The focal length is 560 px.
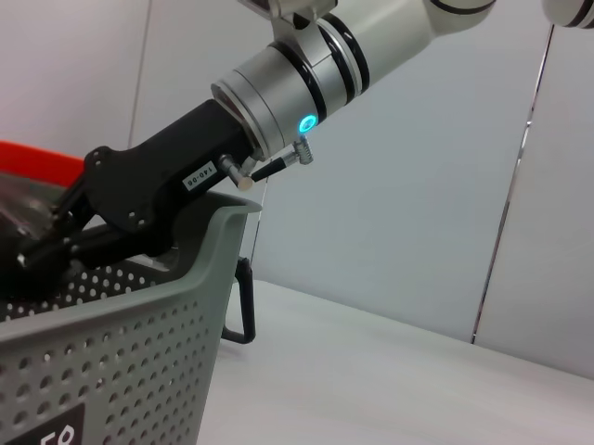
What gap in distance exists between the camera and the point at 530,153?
0.811 metres

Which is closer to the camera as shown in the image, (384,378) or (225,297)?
(225,297)

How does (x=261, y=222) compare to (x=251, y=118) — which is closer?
(x=251, y=118)

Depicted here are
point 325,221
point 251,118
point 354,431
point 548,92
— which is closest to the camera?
point 251,118

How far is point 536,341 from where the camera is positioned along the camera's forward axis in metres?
0.820

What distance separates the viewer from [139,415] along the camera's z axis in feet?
0.893

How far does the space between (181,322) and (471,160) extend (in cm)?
65.4

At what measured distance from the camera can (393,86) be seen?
0.880 meters

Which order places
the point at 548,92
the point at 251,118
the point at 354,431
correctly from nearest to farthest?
the point at 251,118
the point at 354,431
the point at 548,92

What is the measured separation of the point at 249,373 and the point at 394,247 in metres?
0.399

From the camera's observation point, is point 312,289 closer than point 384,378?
No

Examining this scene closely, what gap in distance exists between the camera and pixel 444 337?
0.841m

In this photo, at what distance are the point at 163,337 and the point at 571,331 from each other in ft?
2.304

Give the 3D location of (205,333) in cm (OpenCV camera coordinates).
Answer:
(-4.9, 6.1, 32.3)

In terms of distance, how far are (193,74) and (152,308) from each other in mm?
503

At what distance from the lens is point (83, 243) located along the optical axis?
326 mm

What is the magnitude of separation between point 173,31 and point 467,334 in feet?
1.940

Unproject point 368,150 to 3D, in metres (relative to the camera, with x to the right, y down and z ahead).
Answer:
(0.124, -0.121, 0.899)

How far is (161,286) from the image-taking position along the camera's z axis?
0.859 ft

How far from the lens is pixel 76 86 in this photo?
535mm

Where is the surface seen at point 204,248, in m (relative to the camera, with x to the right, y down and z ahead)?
(-0.044, 0.012, 0.290)

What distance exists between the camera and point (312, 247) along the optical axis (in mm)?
943

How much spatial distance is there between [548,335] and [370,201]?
32.1 centimetres
